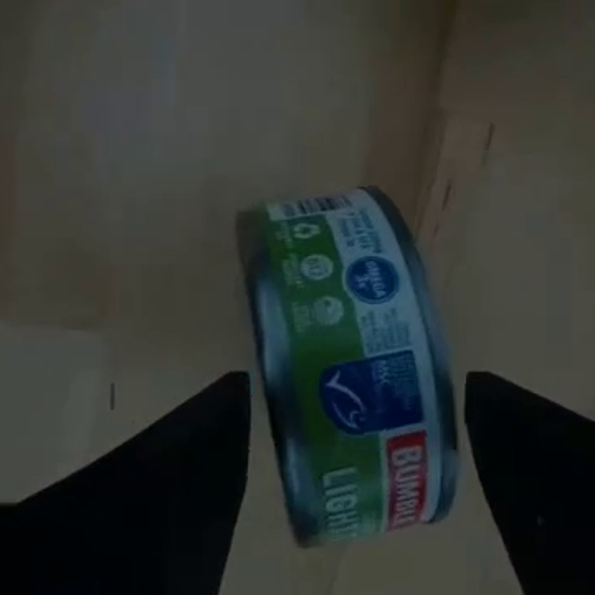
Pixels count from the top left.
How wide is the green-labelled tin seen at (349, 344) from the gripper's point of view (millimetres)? 34 mm, roughly.
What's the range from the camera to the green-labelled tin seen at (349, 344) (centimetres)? It's roughly 10 cm from the lens.
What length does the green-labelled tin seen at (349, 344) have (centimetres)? Around 7 cm, longest side.
